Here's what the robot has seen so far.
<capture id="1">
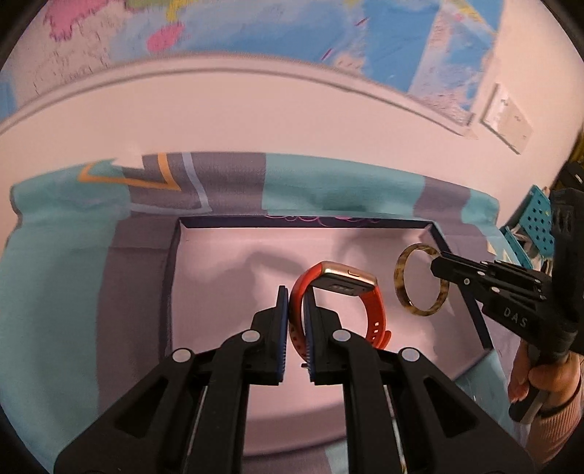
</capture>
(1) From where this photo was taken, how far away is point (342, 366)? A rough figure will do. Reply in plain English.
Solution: The z-distance from the camera to point (342, 366) is 6 centimetres.
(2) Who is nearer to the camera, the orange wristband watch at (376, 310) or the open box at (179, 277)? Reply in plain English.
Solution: Of the orange wristband watch at (376, 310) and the open box at (179, 277), the camera is closer to the orange wristband watch.
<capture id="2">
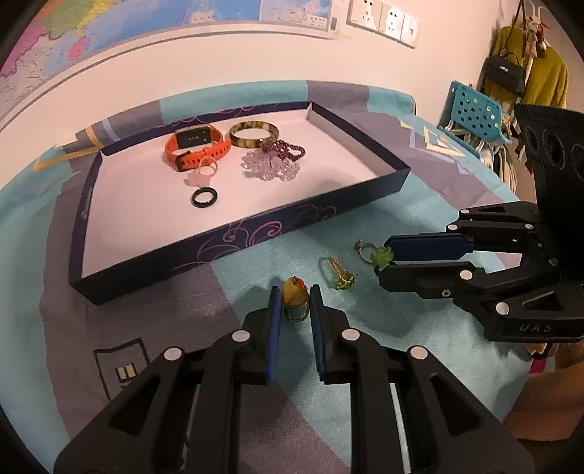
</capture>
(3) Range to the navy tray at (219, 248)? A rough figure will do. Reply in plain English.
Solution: The camera sees the navy tray at (219, 248) at a depth of 14 centimetres.
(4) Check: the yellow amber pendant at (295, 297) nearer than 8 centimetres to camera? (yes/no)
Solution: No.
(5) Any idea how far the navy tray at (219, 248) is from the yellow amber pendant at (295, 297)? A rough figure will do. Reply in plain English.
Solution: Taking depth into account, the navy tray at (219, 248) and the yellow amber pendant at (295, 297) are 6 centimetres apart.
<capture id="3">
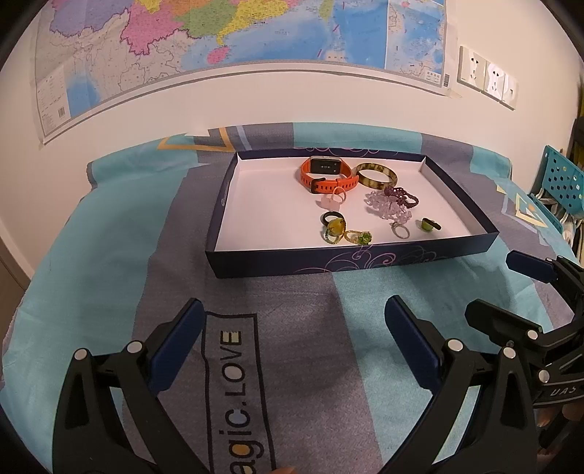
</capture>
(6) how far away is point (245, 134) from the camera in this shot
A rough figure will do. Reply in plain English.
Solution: Point (245, 134) appears at a camera distance of 34 centimetres.
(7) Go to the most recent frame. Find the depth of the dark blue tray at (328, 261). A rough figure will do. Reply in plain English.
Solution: Looking through the camera, the dark blue tray at (328, 261) is about 17 centimetres away.
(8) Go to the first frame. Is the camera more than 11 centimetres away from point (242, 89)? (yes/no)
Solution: Yes.
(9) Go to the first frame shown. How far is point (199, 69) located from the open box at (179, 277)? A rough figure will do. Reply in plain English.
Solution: The segment joining point (199, 69) and the open box at (179, 277) has a length of 19 centimetres.
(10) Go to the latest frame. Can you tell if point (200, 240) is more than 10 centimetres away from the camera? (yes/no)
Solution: Yes.
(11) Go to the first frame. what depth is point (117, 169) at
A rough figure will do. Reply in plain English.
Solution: Point (117, 169) appears at a camera distance of 19 centimetres.
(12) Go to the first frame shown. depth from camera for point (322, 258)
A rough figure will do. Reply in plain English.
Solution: Along the camera's viewing axis, point (322, 258) is 22 centimetres out.
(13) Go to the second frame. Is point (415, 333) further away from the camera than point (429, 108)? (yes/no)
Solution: No.
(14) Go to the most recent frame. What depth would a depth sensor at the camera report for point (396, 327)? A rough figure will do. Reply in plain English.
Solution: Point (396, 327) sits 9 centimetres from the camera.
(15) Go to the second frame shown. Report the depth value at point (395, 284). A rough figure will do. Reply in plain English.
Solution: The estimated depth of point (395, 284) from the camera is 12 centimetres.
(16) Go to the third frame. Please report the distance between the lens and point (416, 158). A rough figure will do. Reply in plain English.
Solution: The range from the camera to point (416, 158) is 31 centimetres.
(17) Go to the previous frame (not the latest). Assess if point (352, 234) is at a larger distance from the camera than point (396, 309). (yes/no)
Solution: Yes.
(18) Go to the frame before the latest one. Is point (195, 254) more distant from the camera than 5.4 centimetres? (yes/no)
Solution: Yes.
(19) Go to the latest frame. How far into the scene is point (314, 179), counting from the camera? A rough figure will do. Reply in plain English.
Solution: The depth of point (314, 179) is 25 centimetres.
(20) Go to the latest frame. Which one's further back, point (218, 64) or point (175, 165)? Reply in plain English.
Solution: Of the two, point (218, 64) and point (175, 165), the farther is point (175, 165).
